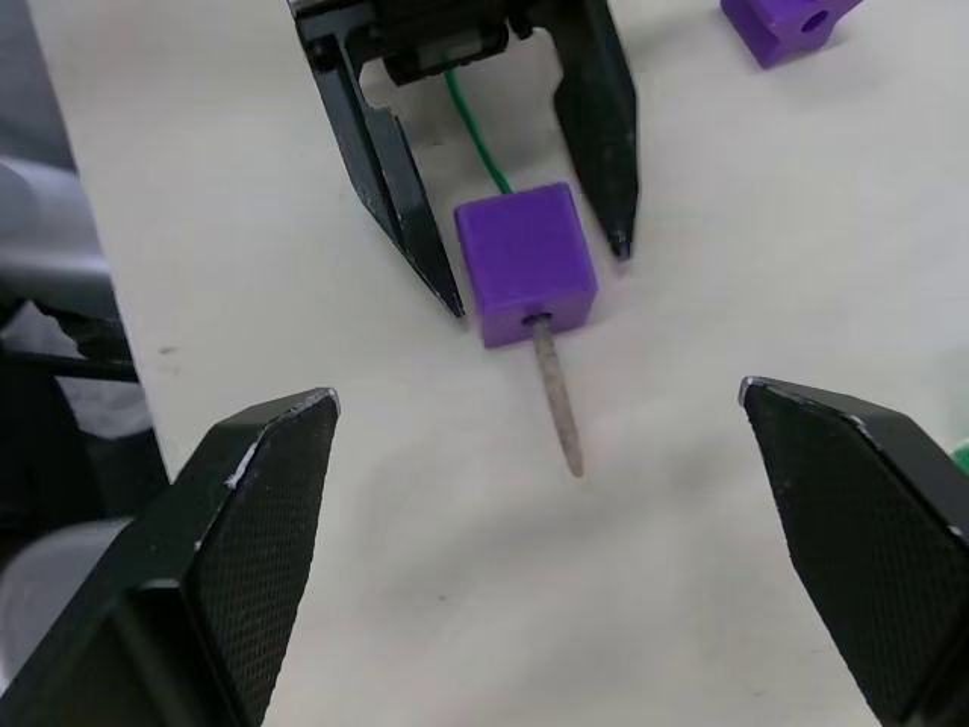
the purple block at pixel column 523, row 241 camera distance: 14 cm
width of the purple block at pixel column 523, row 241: 3 cm
